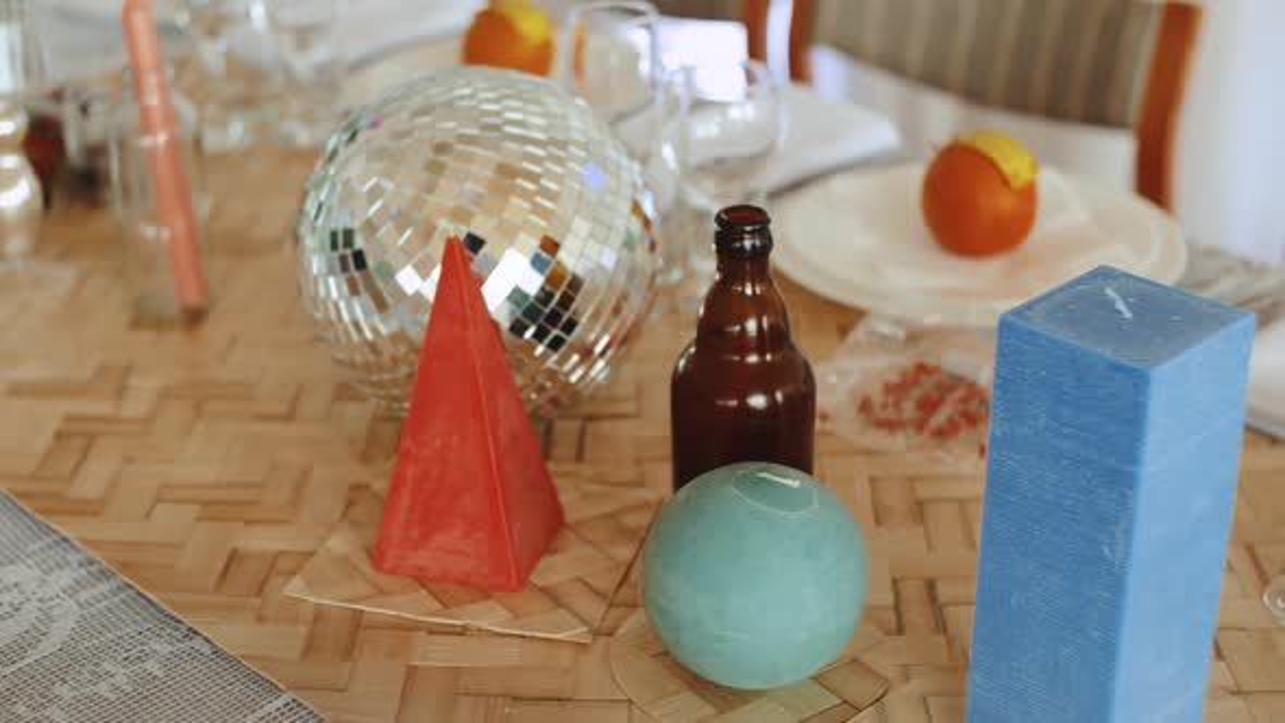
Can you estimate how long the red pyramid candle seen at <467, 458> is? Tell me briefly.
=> Best guess, 16.5 cm.
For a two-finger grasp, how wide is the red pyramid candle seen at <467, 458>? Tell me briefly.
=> roughly 6.9 cm
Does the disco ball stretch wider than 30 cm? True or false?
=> False.
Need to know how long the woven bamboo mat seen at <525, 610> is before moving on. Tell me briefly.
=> About 16.8 cm.
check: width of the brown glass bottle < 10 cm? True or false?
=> True.
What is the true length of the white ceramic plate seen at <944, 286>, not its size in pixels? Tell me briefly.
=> It comes to about 24.8 cm.
